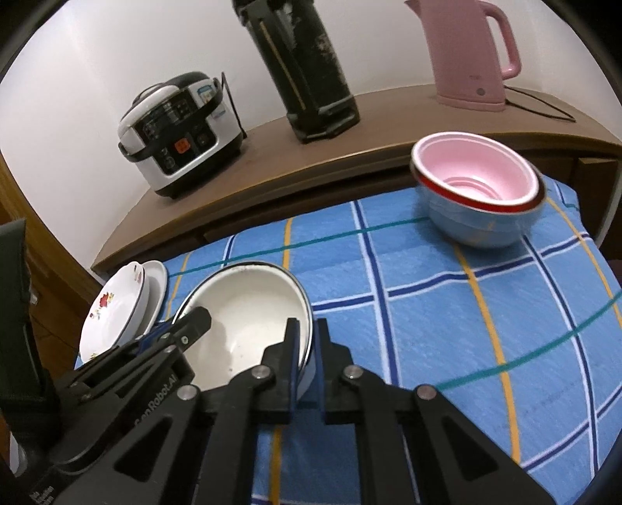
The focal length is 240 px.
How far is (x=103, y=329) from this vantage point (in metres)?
0.273

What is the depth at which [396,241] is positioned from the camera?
0.670 feet

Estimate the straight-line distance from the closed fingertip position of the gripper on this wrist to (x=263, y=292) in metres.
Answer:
0.047

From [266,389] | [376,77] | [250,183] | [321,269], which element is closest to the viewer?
[266,389]

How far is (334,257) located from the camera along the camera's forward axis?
0.218 m

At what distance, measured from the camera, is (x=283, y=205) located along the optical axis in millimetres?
304

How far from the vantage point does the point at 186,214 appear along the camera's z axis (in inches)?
12.42

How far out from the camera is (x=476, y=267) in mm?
157

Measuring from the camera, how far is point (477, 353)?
0.389ft

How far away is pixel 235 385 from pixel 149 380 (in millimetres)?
42

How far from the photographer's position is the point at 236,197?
0.294 metres

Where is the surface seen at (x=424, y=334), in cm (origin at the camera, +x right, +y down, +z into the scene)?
(8.3, 4.7, 14.4)

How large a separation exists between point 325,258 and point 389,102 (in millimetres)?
378

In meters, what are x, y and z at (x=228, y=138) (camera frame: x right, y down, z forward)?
(-0.131, -0.219, 0.355)

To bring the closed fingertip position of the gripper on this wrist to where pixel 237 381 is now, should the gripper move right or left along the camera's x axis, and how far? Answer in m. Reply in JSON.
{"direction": "left", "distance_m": 0.024}

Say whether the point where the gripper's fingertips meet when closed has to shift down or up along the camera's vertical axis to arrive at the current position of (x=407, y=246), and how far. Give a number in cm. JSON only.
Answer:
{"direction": "up", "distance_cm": 5.4}

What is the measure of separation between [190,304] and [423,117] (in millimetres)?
382

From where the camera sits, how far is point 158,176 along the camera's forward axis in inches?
13.17

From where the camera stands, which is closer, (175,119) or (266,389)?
(266,389)

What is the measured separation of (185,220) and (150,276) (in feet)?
0.364

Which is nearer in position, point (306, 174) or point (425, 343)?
point (425, 343)

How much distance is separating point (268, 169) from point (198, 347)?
24.4cm

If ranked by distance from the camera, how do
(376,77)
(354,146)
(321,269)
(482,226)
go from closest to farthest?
(482,226), (321,269), (354,146), (376,77)

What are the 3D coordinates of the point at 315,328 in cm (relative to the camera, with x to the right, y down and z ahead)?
(0.6, 3.0, 11.4)

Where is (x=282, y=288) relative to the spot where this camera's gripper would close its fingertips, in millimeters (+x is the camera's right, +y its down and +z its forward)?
(-15, -22, 21)

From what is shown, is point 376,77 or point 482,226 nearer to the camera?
point 482,226

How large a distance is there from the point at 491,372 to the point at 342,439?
4.15 inches
